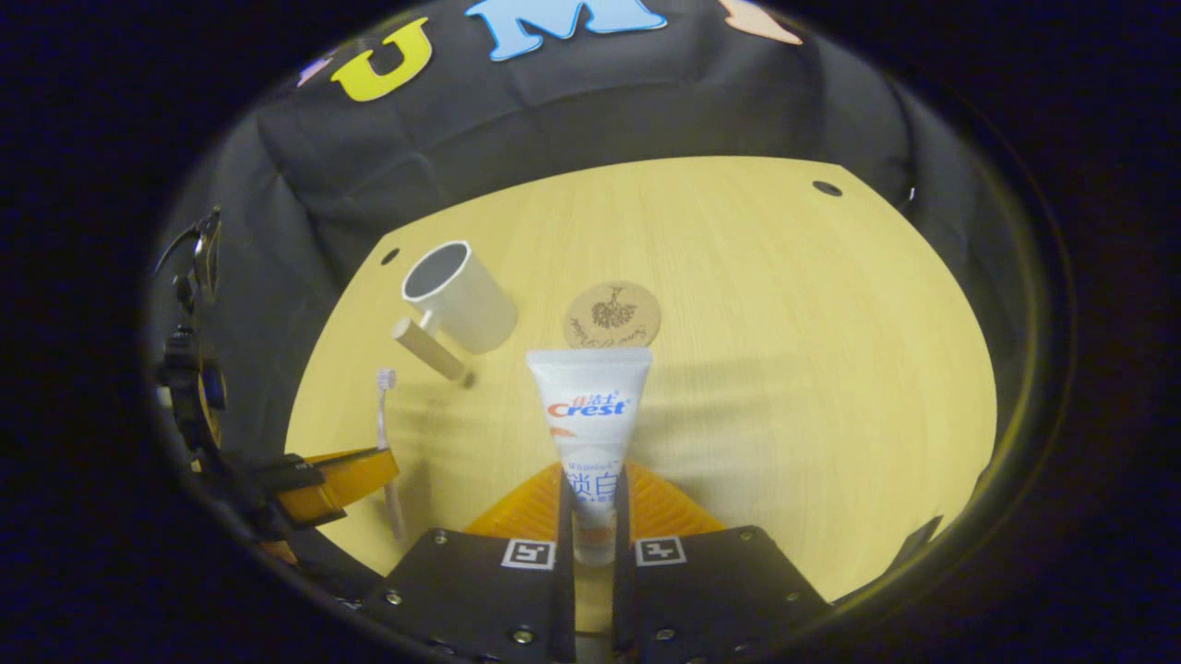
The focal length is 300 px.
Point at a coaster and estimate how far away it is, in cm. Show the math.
Position in the image: (613, 316)
Endpoints: (566, 314), (660, 314)
Apparent span = 660 - 566 = 94 px
Actual span ≈ 9.0 cm
Depth = focal length * actual span / apparent span = 300 * 9.0 / 94 = 28.7 cm
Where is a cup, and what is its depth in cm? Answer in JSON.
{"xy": [453, 291], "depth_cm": 21.6}
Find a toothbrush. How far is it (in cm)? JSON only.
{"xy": [387, 376], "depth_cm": 17.0}
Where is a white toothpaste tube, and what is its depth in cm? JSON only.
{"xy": [588, 379], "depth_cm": 9.4}
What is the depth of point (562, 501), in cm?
10.1
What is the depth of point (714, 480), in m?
0.178
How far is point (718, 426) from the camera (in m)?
0.200
